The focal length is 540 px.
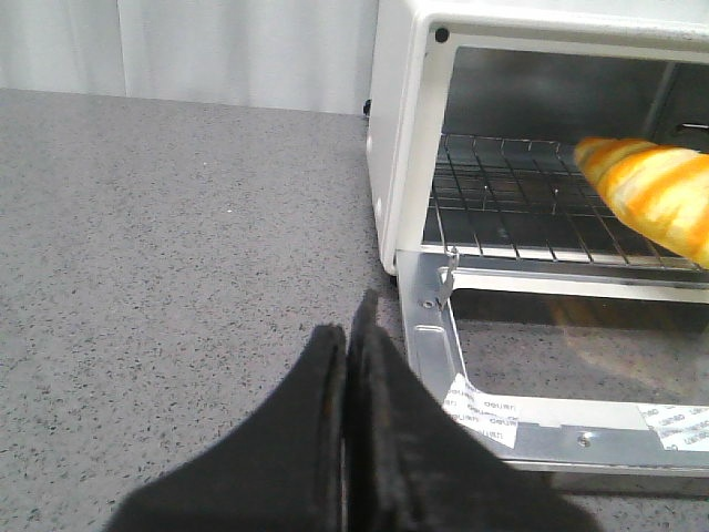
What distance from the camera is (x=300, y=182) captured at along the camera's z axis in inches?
21.85

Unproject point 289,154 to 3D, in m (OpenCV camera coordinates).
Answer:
(-0.074, -0.097, 0.609)

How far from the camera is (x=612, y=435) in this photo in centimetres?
27.5

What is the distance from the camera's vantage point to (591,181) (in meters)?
0.40

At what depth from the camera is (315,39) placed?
0.68 metres

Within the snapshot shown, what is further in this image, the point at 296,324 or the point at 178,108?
the point at 178,108

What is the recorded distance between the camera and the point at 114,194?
19.84 inches

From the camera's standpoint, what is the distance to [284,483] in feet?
0.20

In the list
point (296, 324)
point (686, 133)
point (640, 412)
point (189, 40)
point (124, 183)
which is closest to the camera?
point (640, 412)

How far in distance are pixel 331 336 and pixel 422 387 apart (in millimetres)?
28

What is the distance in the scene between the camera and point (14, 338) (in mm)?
345

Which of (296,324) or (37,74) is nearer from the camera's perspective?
(296,324)

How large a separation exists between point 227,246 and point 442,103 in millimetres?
218

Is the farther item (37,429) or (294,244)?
(294,244)

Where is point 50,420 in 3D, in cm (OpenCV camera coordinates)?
(-16.5, 9.7, 29.6)

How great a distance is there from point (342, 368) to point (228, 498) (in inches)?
2.08

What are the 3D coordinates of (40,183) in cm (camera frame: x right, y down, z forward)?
(-29.3, -5.4, 50.9)

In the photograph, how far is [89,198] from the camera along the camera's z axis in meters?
0.49

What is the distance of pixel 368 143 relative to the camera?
543 millimetres

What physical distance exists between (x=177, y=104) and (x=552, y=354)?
1.829 feet

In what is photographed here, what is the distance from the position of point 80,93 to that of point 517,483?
779 mm

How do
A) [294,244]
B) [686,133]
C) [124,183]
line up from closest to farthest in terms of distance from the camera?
[294,244] → [124,183] → [686,133]

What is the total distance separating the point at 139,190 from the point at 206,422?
28.5cm
